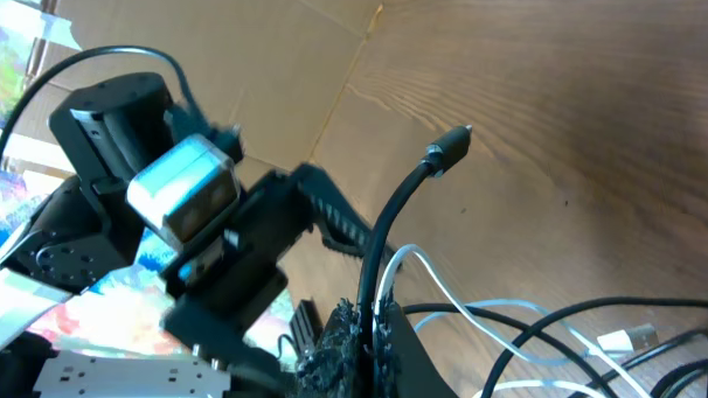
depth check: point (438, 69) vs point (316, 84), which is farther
Point (316, 84)
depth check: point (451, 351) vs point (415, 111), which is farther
Point (415, 111)
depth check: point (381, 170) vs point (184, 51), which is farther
Point (184, 51)
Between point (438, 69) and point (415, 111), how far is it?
7.4 centimetres
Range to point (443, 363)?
41.1 centimetres
